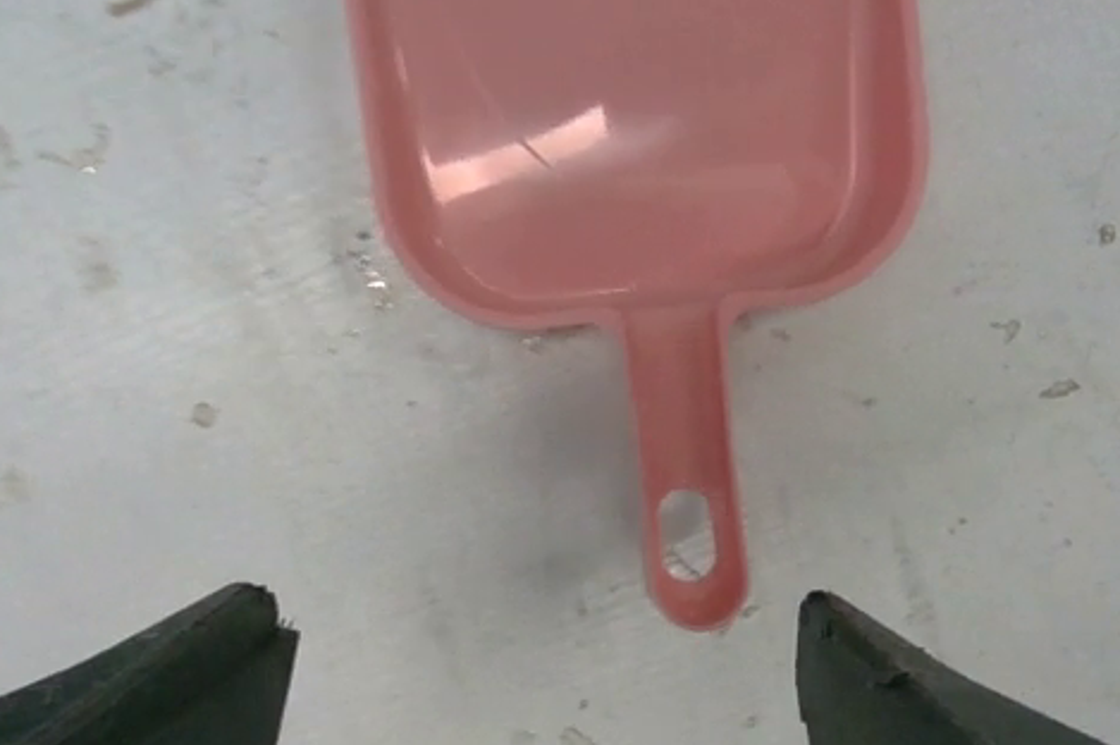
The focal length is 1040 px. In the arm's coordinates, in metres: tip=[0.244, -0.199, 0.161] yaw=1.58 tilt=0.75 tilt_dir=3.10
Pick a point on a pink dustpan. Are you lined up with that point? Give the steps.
Pink dustpan: pixel (641, 60)
Where the gripper would land, going straight down: (533, 477)
Error right in the picture ≈ 0.029 m
Error up in the picture ≈ 0.115 m
Picture right, in the arm's axes = (cos(yaw), sin(yaw)) = (cos(1.58), sin(1.58)) = (-0.009, 1.000)
Picture up, in the arm's axes = (-sin(yaw), cos(yaw)) = (-1.000, -0.009)
Move = error right × picture right + error up × picture up = 0.029 × (-0.009, 1.000) + 0.115 × (-1.000, -0.009) = (-0.115, 0.028) m
Goal = tip + move = (0.244, -0.199) + (-0.115, 0.028) = (0.129, -0.171) m
Length of the move = √((-0.115)² + 0.028²) = 0.118 m
Lined up (within 0.02 m)? 0.118 ≥ 0.02, so no
